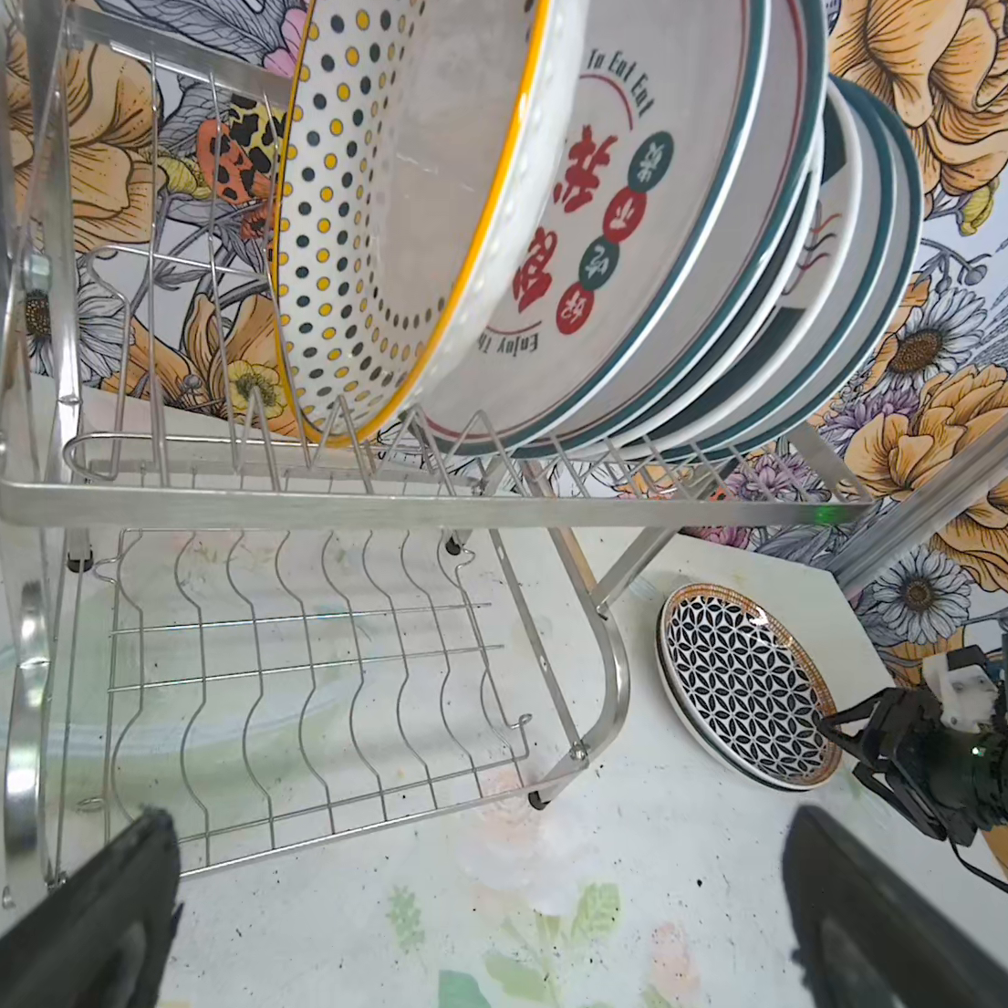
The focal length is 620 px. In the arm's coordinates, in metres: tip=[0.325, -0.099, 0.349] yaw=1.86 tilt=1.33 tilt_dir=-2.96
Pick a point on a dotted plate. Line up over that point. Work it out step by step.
Dotted plate: pixel (390, 209)
Where the gripper would land: below the image
Gap right in the image ≈ -0.037 m
Gap up in the image ≈ 0.225 m
Image right, in the arm's axes = (cos(yaw), sin(yaw)) = (cos(1.86), sin(1.86)) = (-0.285, 0.958)
Image up, in the arm's axes = (-sin(yaw), cos(yaw)) = (-0.958, -0.285)
Move = gap right × image right + gap up × image up = -0.037 × (-0.285, 0.958) + 0.225 × (-0.958, -0.285) = (-0.205, -0.100) m
New position = tip + move = (0.325, -0.099) + (-0.205, -0.100) = (0.120, -0.199) m
Distance to move = √((-0.205)² + (-0.100)²) = 0.228 m
Lined up to begin with (within 0.02 m)? 0.228 ≥ 0.02, so no
